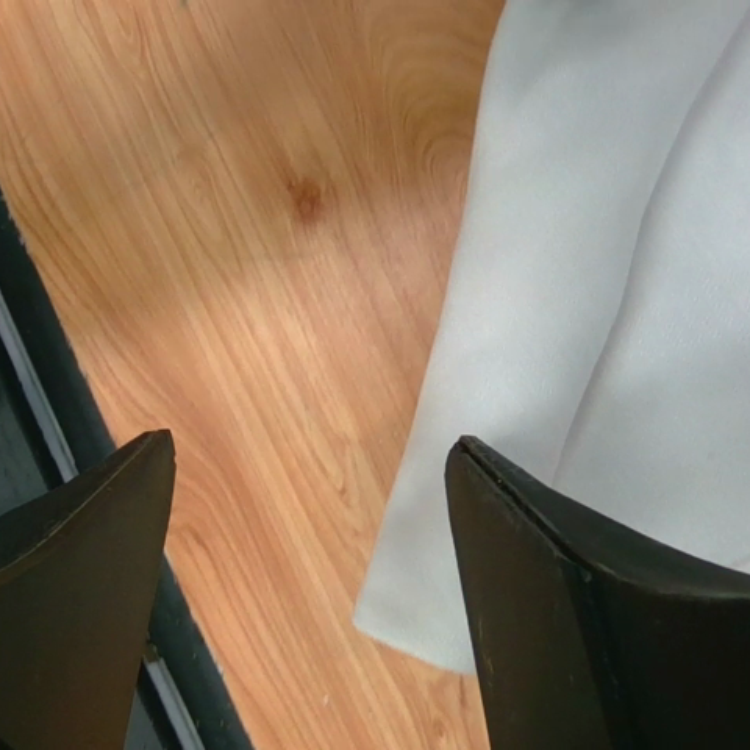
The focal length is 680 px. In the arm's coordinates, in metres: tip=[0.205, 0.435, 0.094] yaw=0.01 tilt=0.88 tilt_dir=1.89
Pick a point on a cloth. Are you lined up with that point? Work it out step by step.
Cloth: at (707, 347)
Going straight down, the gripper lands at: (394, 409)
Gap right in the picture ≈ 0.091 m
Gap up in the picture ≈ 0.021 m
Picture right, in the arm's axes = (cos(yaw), sin(yaw)) = (cos(0.01), sin(0.01)) = (1.000, 0.010)
Picture up, in the arm's axes = (-sin(yaw), cos(yaw)) = (-0.010, 1.000)
Move = gap right × picture right + gap up × picture up = 0.091 × (1.000, 0.010) + 0.021 × (-0.010, 1.000) = (0.091, 0.022) m
Goal = tip + move = (0.205, 0.435) + (0.091, 0.022) = (0.296, 0.457) m
Length of the move = √(0.091² + 0.022²) = 0.094 m
Lined up (within 0.02 m)? 0.094 ≥ 0.02, so no
